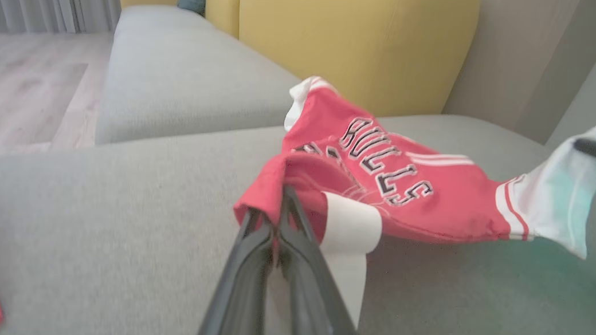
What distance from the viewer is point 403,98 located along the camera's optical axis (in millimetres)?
728

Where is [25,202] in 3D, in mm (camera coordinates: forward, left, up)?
(248, 271, -35)

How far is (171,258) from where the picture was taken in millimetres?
220

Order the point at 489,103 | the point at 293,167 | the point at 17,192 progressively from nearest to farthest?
the point at 293,167
the point at 17,192
the point at 489,103

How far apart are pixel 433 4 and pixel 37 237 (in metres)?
0.780

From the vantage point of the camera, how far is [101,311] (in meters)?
0.178

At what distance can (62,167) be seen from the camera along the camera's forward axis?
0.305m

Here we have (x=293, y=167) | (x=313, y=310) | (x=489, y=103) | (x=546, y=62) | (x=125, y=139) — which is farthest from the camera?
(x=489, y=103)

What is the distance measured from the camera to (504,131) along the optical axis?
0.625m

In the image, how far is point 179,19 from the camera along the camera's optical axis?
5.117ft

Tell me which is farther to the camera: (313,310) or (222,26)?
(222,26)

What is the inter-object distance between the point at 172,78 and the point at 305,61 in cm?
43.7

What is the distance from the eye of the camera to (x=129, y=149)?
35.7 centimetres

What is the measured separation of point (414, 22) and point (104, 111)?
0.690m

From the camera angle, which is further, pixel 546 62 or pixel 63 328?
pixel 546 62

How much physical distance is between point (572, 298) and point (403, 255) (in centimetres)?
16.4

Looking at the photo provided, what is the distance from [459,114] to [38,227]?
0.944 meters

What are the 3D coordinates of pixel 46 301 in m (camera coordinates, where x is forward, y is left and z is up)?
(0.175, 0.177, -0.095)

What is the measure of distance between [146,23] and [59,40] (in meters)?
1.775

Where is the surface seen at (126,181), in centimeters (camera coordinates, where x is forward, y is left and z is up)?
(29.4, 18.9, -1.6)

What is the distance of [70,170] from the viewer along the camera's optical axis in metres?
0.300

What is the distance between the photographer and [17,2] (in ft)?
7.705

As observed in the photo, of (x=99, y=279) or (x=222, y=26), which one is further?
(x=222, y=26)
